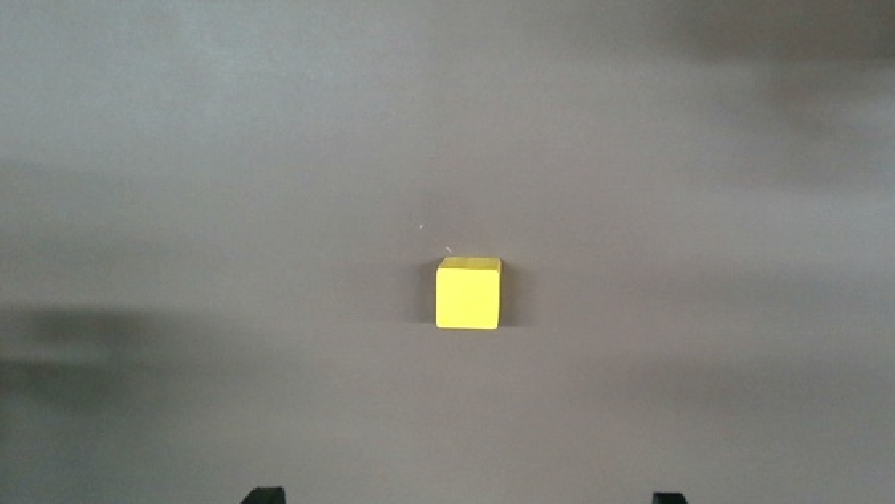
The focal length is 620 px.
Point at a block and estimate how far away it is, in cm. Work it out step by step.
Location: (469, 296)
Edges: (435, 293), (501, 293)
Apparent span = 501 - 435 = 66 px
True span: about 5.2 cm
Depth = focal length * true span / apparent span = 620 * 5.2 / 66 = 48.8 cm
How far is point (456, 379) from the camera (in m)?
0.564
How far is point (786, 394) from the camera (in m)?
0.562
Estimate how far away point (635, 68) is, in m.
0.499
